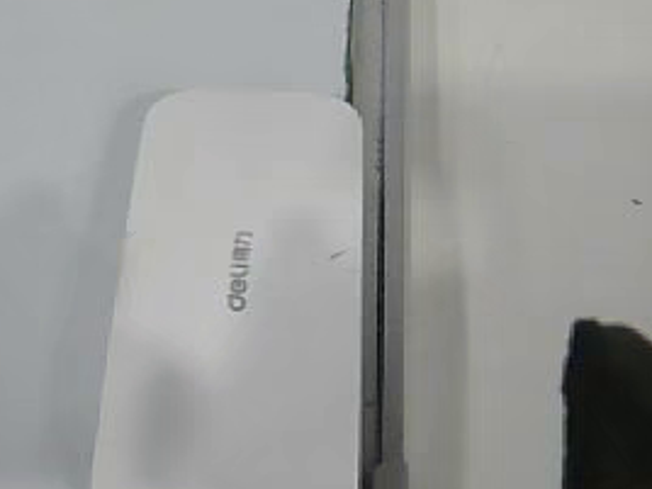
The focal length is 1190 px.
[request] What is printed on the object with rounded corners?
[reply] It has the word "deli" in grey letters, followed by Chinese characters.
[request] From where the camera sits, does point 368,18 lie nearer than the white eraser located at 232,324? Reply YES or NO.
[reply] NO
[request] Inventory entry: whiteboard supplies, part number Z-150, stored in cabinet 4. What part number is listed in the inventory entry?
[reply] Z-150
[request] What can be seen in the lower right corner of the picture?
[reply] A dark shape with uneven edges
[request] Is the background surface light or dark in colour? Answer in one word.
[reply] Light
